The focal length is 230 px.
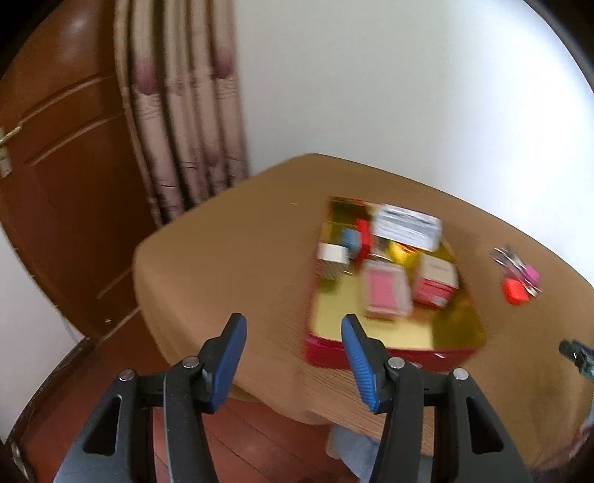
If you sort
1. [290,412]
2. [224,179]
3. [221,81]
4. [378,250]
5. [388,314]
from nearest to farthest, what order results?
[290,412] < [388,314] < [378,250] < [221,81] < [224,179]

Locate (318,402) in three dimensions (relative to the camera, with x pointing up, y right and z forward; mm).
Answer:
(-133, 23, 172)

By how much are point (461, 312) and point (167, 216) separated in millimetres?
873

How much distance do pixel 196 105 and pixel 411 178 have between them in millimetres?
741

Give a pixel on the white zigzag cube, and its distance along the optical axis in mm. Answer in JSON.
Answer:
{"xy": [331, 256], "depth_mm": 261}

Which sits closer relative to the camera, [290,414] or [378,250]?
[290,414]

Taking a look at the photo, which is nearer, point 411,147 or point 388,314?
point 388,314

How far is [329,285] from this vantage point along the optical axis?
10.83 inches

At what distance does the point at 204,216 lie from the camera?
39.8 cm

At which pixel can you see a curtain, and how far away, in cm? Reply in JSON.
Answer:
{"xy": [186, 112], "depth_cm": 60.7}

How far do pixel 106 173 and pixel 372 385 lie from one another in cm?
89.5

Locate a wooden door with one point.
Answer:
(56, 186)

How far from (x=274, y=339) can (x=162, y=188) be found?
69.2 centimetres

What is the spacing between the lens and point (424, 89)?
380 millimetres

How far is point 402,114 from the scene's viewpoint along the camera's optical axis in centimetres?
46.1

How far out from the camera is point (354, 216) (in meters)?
0.34

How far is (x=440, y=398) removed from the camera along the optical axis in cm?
6.2

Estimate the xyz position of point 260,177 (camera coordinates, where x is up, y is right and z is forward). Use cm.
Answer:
(18.3, -7.9, 52.3)

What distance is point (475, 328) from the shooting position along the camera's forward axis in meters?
0.17

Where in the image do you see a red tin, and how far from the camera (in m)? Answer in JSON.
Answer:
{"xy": [432, 360], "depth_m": 0.158}

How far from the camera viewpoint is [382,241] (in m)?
0.30
